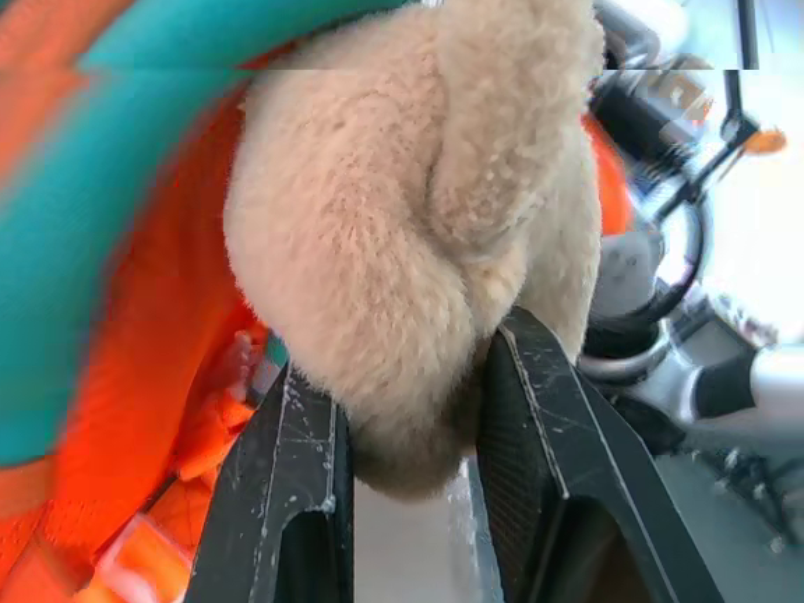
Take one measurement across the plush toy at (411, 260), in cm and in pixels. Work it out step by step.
Actual size ~ 6.6 cm
Edge pixels: (408, 499), (415, 6)
Size in pixels = sqrt((415 - 408)**2 + (499 - 6)**2) = 493 px
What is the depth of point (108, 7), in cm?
6.9
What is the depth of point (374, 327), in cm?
6.5
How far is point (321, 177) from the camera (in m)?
0.064
